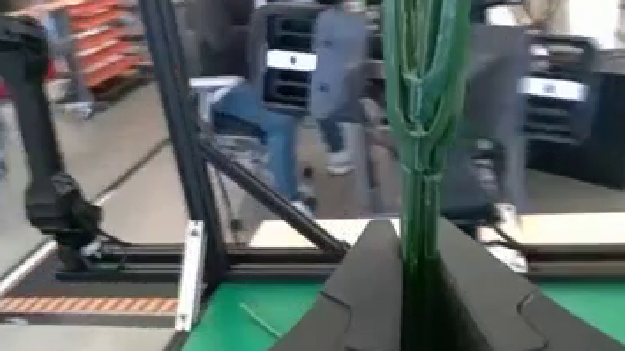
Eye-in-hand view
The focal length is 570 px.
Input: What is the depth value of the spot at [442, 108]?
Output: The spot at [442, 108] sits about 8.6 centimeters away.
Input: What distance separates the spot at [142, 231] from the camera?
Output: Roughly 296.2 centimeters.
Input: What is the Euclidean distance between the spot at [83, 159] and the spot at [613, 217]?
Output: Around 374.1 centimeters, point to point.
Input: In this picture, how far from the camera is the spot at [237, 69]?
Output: Around 251.6 centimeters.
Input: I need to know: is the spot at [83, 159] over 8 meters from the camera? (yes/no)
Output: no
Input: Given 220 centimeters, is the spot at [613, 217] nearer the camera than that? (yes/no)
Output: yes
